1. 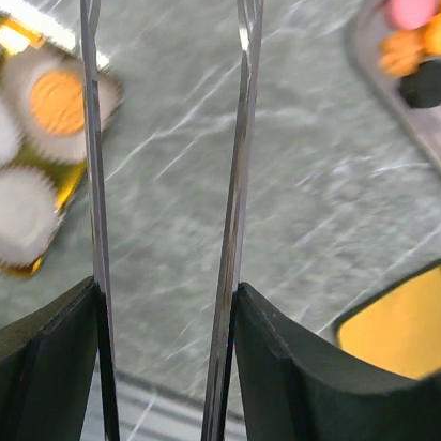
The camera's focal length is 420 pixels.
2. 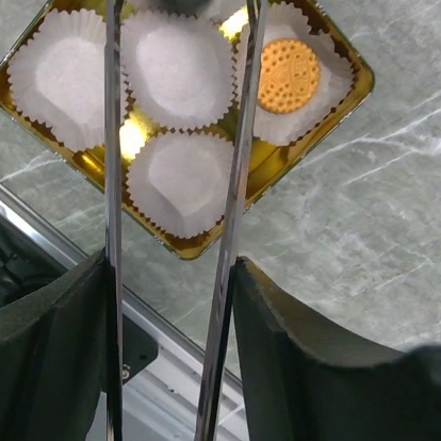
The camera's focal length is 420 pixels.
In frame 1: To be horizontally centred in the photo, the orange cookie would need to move right.
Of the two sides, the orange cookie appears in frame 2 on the right.
